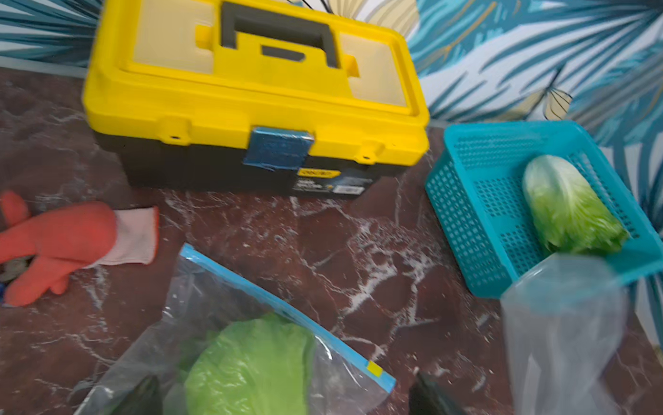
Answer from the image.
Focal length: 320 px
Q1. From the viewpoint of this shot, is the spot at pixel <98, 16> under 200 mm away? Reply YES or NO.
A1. NO

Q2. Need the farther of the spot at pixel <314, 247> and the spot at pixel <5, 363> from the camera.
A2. the spot at pixel <314, 247>

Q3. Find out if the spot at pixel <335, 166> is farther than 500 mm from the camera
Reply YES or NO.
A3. NO

